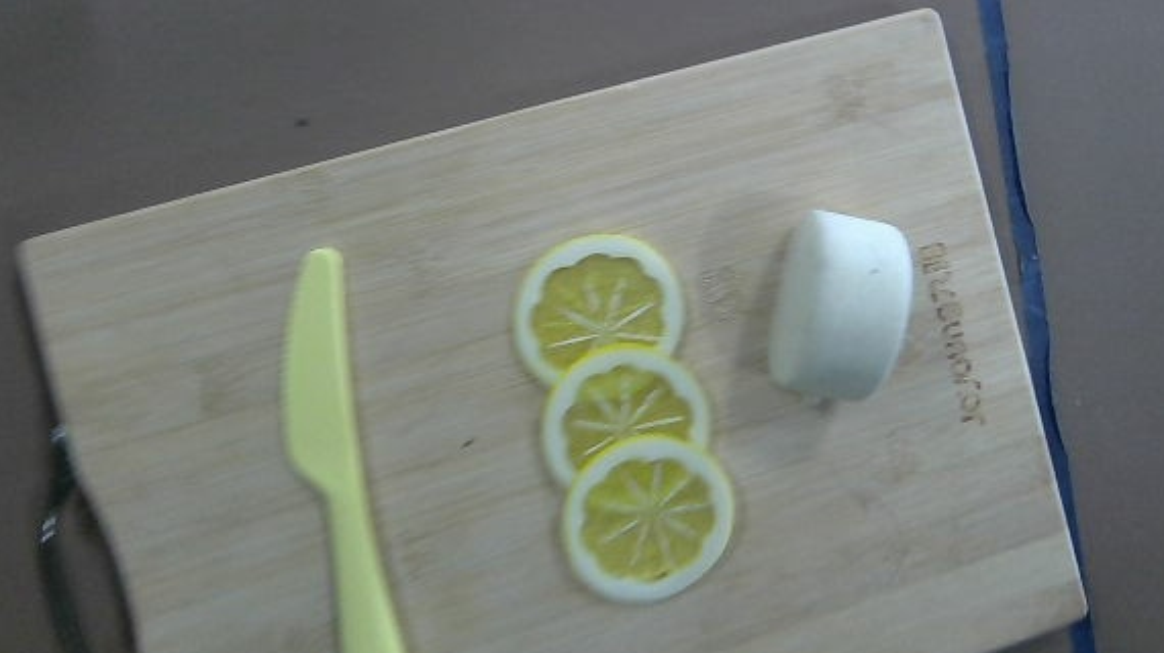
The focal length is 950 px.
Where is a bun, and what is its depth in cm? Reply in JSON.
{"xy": [842, 303], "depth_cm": 30.6}
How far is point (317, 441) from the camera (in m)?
0.323
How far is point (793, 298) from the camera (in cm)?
32.5
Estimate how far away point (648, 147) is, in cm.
34.2
